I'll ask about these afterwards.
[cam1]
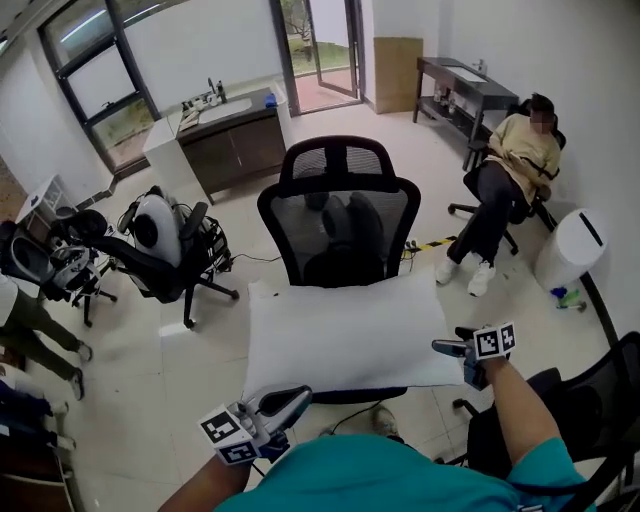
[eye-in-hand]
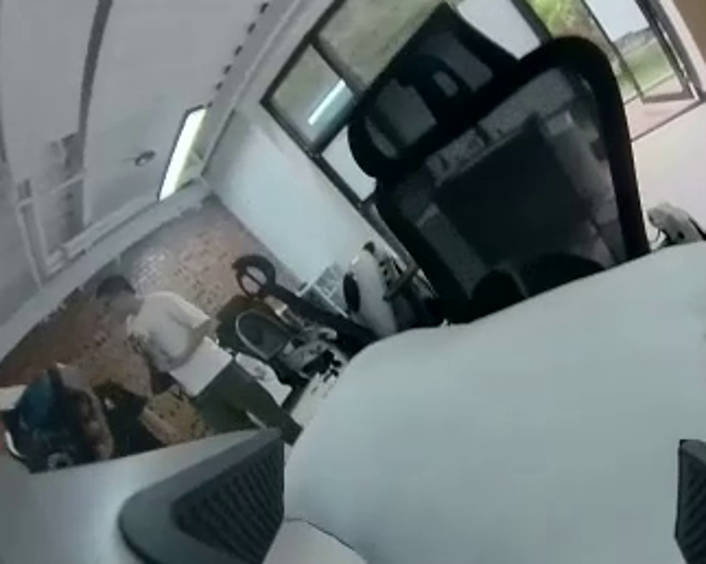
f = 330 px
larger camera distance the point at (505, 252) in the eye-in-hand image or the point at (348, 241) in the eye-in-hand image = The point at (348, 241) in the eye-in-hand image
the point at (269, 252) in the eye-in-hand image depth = 14.6 feet
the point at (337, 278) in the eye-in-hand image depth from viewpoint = 13.3 feet
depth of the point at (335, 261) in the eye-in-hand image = 13.3 feet
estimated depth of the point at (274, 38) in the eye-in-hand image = 8.9 feet
